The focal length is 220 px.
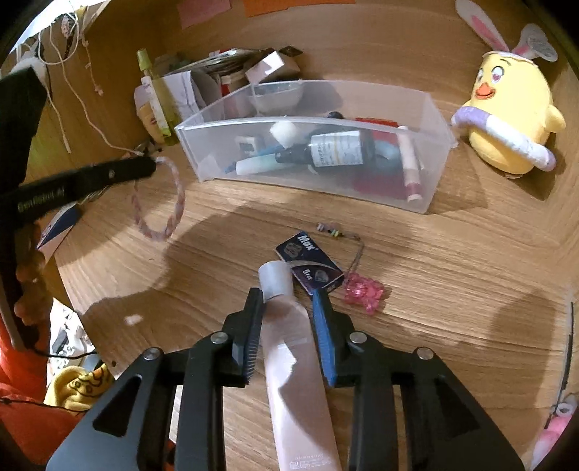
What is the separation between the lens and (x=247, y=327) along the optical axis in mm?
84

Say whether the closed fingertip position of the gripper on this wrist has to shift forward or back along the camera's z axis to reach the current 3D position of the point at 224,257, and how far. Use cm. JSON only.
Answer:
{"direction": "forward", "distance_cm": 4.6}

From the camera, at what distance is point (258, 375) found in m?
0.114

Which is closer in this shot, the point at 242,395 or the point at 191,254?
the point at 242,395

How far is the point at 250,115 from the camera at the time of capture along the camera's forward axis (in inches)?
11.75

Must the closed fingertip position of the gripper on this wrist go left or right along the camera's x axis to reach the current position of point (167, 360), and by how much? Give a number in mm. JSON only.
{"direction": "left", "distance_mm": 45}

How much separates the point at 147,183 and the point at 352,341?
1.142 ft

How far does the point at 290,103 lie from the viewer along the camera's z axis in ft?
0.939

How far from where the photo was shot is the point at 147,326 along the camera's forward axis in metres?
0.143

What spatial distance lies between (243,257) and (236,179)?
105mm

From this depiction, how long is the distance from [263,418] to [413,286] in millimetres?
126

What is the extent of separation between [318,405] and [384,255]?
11.2 centimetres

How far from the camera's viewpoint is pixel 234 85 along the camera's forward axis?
316 millimetres

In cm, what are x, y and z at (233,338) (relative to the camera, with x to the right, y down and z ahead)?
(-2.0, 3.7, 7.8)

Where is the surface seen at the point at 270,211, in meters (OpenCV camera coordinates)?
(-0.013, -0.027, 0.201)

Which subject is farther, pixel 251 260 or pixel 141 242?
pixel 141 242

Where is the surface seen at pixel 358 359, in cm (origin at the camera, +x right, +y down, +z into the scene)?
(2.6, 4.1, 6.7)

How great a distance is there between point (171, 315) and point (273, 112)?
31.2cm

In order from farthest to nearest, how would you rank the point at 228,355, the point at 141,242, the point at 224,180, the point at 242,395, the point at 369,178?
the point at 224,180 > the point at 141,242 > the point at 369,178 > the point at 242,395 > the point at 228,355

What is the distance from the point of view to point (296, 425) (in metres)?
0.072

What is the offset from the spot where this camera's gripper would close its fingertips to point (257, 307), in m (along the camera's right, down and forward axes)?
(-0.014, -0.006, -0.029)

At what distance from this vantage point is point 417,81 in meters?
0.254

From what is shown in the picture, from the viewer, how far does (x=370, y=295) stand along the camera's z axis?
0.429ft

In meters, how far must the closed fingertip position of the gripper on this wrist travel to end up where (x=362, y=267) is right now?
0.059

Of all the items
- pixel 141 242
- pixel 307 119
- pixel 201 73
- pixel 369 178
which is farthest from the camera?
pixel 201 73

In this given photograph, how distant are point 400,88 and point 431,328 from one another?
0.878 ft

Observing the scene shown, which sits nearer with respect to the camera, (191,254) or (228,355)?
(228,355)
